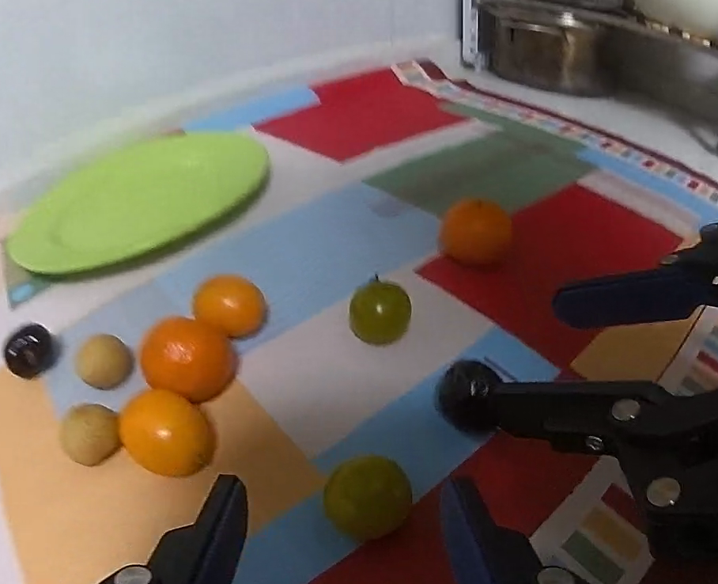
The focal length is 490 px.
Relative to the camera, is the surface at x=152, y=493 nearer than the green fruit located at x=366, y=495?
no
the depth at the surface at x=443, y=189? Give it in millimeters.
The depth is 348 millimeters.
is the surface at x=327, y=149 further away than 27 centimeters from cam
yes
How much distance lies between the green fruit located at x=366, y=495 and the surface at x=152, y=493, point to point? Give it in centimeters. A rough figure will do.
Straight line: 9 centimeters.
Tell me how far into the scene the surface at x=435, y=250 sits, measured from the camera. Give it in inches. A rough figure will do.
It's 11 inches away.
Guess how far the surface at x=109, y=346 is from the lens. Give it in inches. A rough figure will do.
Approximately 8 inches.
